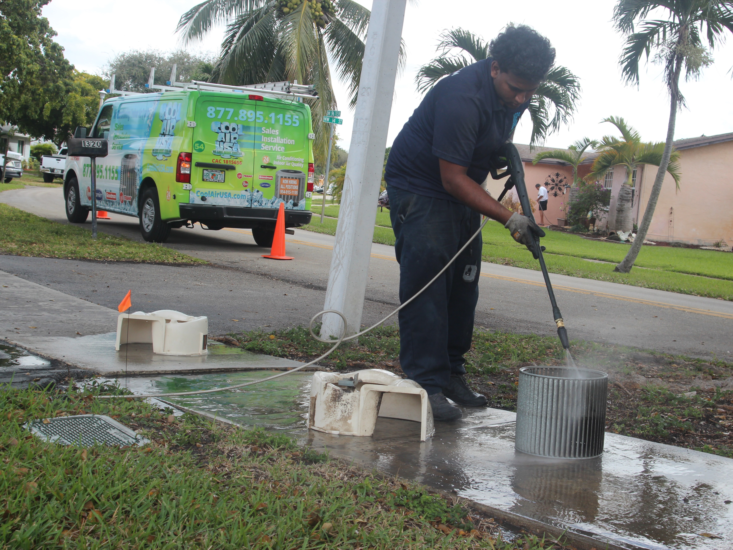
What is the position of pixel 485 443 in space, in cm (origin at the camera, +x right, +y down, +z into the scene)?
(51, 72, 291)

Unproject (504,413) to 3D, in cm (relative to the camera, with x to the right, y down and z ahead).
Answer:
(70, 70, 343)

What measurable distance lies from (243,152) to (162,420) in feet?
26.8

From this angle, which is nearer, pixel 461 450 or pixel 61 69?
pixel 461 450

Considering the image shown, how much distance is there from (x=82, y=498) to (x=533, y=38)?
257 centimetres

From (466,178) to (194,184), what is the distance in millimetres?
7763

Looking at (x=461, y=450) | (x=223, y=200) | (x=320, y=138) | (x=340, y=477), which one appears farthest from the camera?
(x=320, y=138)

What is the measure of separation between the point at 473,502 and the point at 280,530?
68cm

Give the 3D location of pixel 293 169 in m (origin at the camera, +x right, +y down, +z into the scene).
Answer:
(-1.19, -1.72, 10.99)

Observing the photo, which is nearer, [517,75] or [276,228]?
[517,75]

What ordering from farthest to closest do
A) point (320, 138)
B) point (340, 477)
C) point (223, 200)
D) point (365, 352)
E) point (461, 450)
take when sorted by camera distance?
1. point (320, 138)
2. point (223, 200)
3. point (365, 352)
4. point (461, 450)
5. point (340, 477)

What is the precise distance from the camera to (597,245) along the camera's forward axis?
73.8 feet

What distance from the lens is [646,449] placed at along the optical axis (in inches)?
115

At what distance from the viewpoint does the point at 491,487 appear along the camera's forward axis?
7.78 ft

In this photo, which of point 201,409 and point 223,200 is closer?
point 201,409

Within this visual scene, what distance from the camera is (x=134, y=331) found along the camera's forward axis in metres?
4.17

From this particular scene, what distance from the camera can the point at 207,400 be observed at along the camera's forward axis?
10.4 feet

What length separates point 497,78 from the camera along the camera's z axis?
3162mm

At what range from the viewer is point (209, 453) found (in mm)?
2457

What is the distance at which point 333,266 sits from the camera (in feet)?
16.1

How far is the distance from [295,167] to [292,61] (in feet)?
33.1

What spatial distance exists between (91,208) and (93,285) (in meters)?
6.79

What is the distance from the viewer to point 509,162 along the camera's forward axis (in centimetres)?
336
